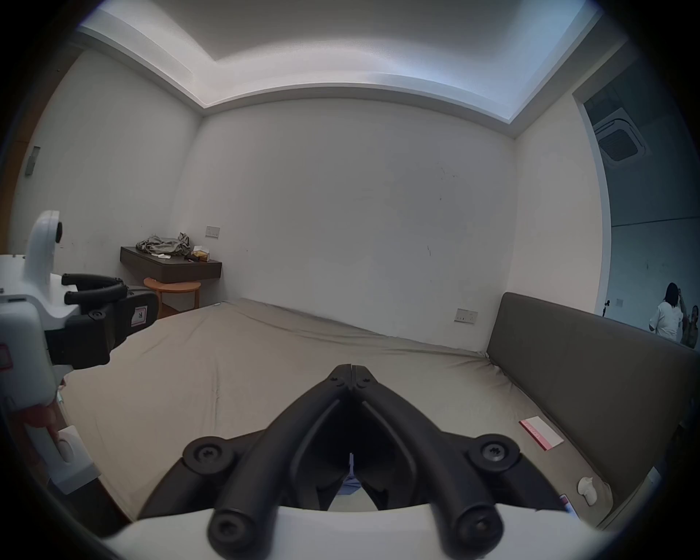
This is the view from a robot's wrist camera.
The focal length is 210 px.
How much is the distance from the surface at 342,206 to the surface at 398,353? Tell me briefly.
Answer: It's about 3.4 ft.
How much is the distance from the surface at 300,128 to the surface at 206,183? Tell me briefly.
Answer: It's about 3.4 ft.
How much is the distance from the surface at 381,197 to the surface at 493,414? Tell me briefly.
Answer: It's about 4.7 ft.
